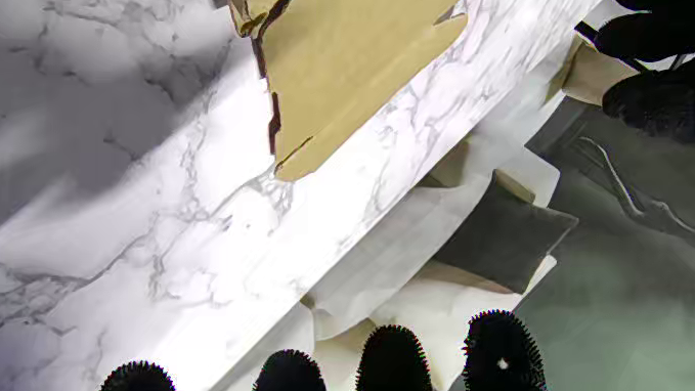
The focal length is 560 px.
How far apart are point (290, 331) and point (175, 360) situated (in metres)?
0.388

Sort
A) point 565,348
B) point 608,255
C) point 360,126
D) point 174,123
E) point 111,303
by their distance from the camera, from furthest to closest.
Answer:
point 608,255 → point 565,348 → point 360,126 → point 111,303 → point 174,123

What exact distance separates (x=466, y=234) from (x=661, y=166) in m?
0.456

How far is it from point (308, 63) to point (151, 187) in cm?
7.8

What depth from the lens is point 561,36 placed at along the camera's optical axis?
709 mm

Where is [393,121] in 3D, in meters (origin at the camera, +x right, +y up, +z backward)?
(0.033, 0.049, -0.391)

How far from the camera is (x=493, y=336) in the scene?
0.400 feet

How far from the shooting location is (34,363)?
0.723 feet

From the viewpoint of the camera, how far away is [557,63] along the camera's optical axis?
1139 millimetres

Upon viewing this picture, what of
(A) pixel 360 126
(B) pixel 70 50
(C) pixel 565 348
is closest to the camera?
(B) pixel 70 50

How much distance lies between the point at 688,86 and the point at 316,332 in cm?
59.3

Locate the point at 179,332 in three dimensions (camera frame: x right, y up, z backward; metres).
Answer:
(-0.094, -0.078, -0.319)

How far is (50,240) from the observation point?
18.5 centimetres

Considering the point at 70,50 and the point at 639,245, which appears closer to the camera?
the point at 70,50

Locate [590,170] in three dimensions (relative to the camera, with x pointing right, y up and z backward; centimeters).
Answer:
(44.6, 4.5, -100.5)

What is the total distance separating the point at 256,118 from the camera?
0.795ft

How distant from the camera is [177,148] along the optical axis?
0.688 feet

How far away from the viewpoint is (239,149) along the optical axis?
0.245 meters

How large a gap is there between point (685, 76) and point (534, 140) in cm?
84.3

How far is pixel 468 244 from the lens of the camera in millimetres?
864

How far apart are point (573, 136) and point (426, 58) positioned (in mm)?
807

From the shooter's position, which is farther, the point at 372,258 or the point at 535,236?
the point at 535,236

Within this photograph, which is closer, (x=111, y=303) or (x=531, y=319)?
(x=111, y=303)
